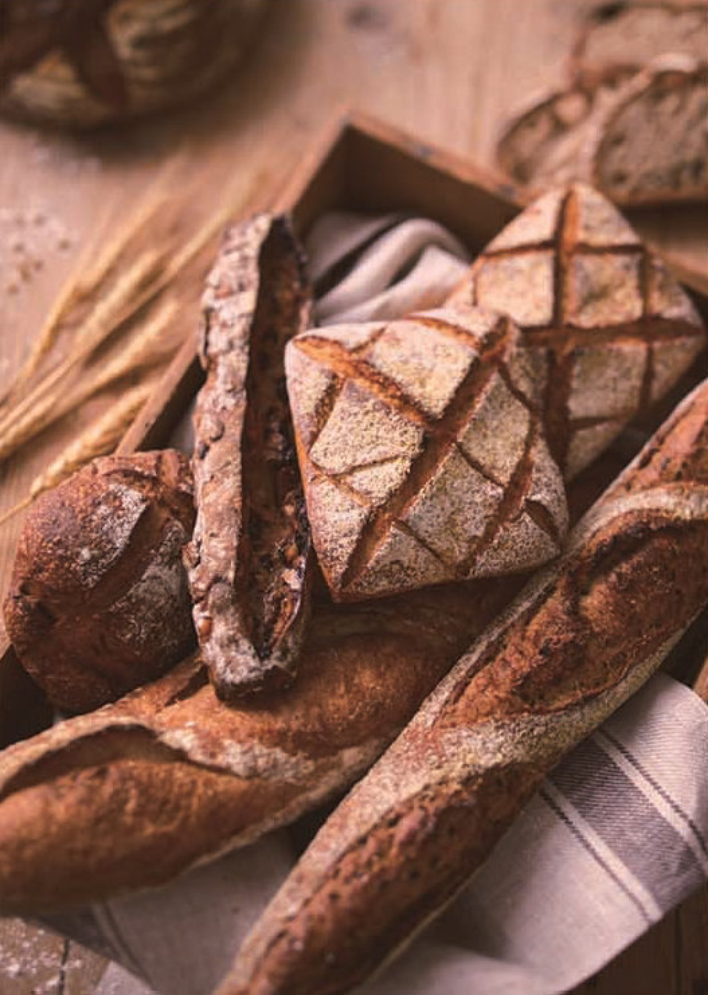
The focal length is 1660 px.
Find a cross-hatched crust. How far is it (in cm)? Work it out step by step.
Pixel: (421, 450)
Opposite edges: (378, 324), (464, 576)
Apparent size = √((464 − 378)² + (576 − 324)²) = 266 px
Actual size ≈ 12.1 cm
Depth = focal length × actual size ÷ apparent size = 1660 × 12.1 ÷ 266 = 75.5 cm
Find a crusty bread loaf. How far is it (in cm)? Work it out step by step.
Pixel: (250, 465)
Opposite edges: (246, 690), (258, 215)
Apparent size = √((258 − 246)² + (690 − 215)²) = 475 px
Actual size ≈ 21.9 cm
Depth = focal length × actual size ÷ apparent size = 1660 × 21.9 ÷ 475 = 76.5 cm
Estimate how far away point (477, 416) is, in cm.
75.7
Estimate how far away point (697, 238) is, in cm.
100.9
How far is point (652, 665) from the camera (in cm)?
76.0
